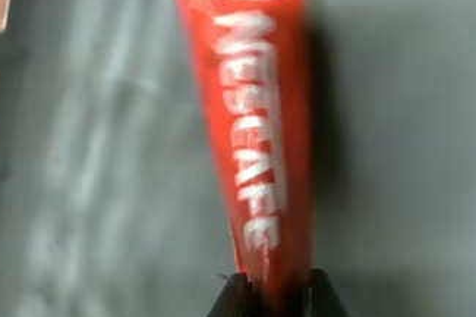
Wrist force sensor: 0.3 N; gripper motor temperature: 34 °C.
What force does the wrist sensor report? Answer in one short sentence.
The wrist sensor reports a force of 0.3 N.

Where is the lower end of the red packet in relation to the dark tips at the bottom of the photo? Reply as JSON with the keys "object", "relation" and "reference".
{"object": "lower end of the red packet", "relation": "between", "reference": "dark tips"}

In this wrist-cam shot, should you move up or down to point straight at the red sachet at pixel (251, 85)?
Up

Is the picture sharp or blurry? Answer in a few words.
Blurry, with soft edges.

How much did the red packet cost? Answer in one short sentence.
I can't tell what the packet cost from a photo.

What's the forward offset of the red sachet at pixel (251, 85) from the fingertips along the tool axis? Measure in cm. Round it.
2 cm

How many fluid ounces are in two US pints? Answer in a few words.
32 US fluid ounces.

